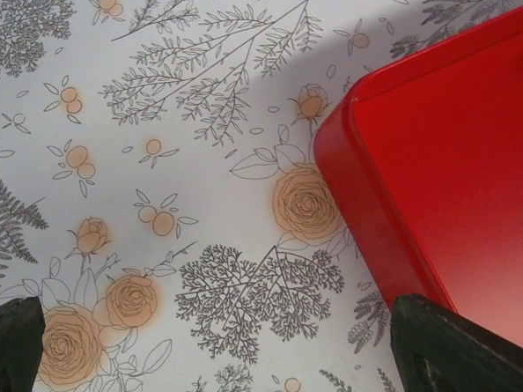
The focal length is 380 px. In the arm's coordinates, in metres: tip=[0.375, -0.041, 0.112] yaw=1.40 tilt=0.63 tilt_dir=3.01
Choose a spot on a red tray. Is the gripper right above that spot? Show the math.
Red tray: pixel (467, 171)
Where the gripper would land: (221, 285)
Gap right in the image ≈ 0.129 m
Gap up in the image ≈ 0.057 m
Image right, in the arm's axes = (cos(yaw), sin(yaw)) = (cos(1.40), sin(1.40)) = (0.170, 0.985)
Image up, in the arm's axes = (-sin(yaw), cos(yaw)) = (-0.985, 0.170)
Move = gap right × image right + gap up × image up = 0.129 × (0.170, 0.985) + 0.057 × (-0.985, 0.170) = (-0.034, 0.137) m
Goal = tip + move = (0.375, -0.041) + (-0.034, 0.137) = (0.341, 0.096) m
Length of the move = √((-0.034)² + 0.137²) = 0.141 m
Lined up (within 0.02 m)? 0.141 ≥ 0.02, so no
